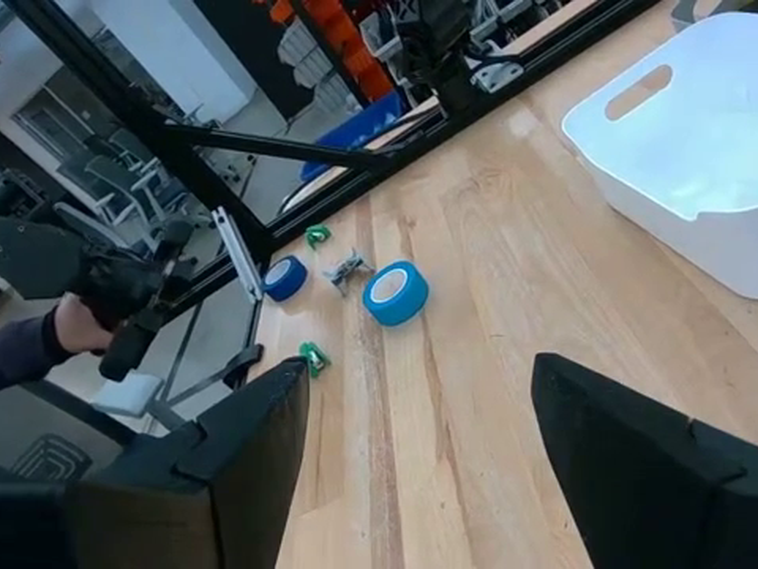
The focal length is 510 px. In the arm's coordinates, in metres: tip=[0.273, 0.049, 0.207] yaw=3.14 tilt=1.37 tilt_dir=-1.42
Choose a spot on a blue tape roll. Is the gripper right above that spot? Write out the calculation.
Blue tape roll: pixel (394, 297)
Where the gripper would land: below the picture
Offset right in the picture ≈ -0.110 m
Offset up in the picture ≈ 0.305 m
Picture right, in the arm's axes = (cos(yaw), sin(yaw)) = (cos(3.14), sin(3.14)) = (-1.000, 0.002)
Picture up, in the arm's axes = (-sin(yaw), cos(yaw)) = (-0.002, -1.000)
Move = offset right × picture right + offset up × picture up = -0.110 × (-1.000, 0.002) + 0.305 × (-0.002, -1.000) = (0.109, -0.305) m
Target = tip + move = (0.273, 0.049) + (0.109, -0.305) = (0.382, -0.256) m
Distance to move = √(0.109² + (-0.305)²) = 0.324 m
Lined up (within 0.02 m)? 0.324 ≥ 0.02, so no
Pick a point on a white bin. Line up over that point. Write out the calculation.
White bin: pixel (731, 166)
Where the gripper would land: below the picture
Offset right in the picture ≈ 0.168 m
Offset up in the picture ≈ 0.277 m
Picture right, in the arm's axes = (cos(yaw), sin(yaw)) = (cos(3.14), sin(3.14)) = (-1.000, 0.002)
Picture up, in the arm's axes = (-sin(yaw), cos(yaw)) = (-0.002, -1.000)
Move = offset right × picture right + offset up × picture up = 0.168 × (-1.000, 0.002) + 0.277 × (-0.002, -1.000) = (-0.169, -0.277) m
Target = tip + move = (0.273, 0.049) + (-0.169, -0.277) = (0.104, -0.228) m
Distance to move = √((-0.169)² + (-0.277)²) = 0.324 m
Lined up to begin with (within 0.02 m)? 0.324 ≥ 0.02, so no
